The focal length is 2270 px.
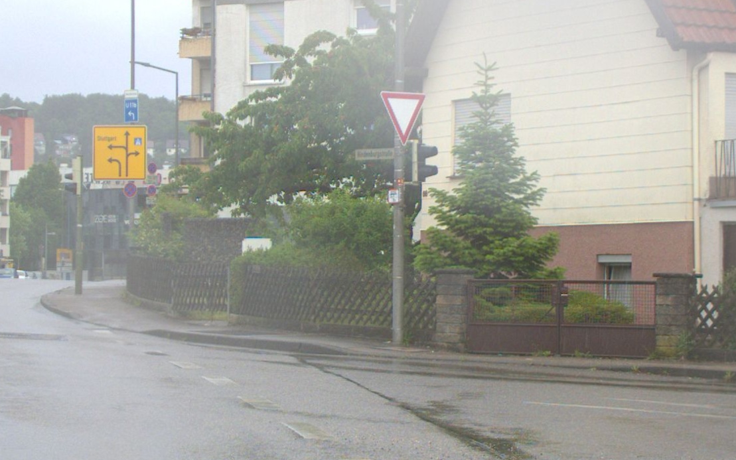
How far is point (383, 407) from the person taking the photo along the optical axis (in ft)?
66.9

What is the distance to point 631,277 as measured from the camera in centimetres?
3490

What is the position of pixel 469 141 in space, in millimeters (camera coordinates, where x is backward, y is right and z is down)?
(-38410, 1702, -1480)

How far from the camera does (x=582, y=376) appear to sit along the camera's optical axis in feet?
85.9

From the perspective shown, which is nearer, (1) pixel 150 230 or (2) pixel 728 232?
(2) pixel 728 232

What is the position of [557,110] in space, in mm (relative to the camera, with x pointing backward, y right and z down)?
(-36200, 2998, -1873)

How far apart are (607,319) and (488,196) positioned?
2.39 meters

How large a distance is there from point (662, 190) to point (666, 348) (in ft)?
17.0

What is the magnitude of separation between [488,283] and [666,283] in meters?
2.76

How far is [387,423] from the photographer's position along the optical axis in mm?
18546

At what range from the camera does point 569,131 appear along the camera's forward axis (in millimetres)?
35856

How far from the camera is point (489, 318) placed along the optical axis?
31.2m

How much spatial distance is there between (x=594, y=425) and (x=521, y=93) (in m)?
14.1

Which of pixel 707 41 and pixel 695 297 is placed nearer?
pixel 695 297

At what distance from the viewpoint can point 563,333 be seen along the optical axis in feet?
99.4

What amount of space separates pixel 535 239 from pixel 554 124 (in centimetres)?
456

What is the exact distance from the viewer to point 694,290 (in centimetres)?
2903

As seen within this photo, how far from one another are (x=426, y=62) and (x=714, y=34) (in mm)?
7162

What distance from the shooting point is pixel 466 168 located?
126 feet

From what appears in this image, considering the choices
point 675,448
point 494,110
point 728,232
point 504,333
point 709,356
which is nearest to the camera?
point 675,448

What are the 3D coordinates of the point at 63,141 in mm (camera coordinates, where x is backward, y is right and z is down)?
(-62103, -8348, -2408)

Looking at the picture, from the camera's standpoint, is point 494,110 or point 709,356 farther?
point 494,110

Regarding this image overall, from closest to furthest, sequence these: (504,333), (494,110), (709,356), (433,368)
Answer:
(433,368)
(709,356)
(504,333)
(494,110)
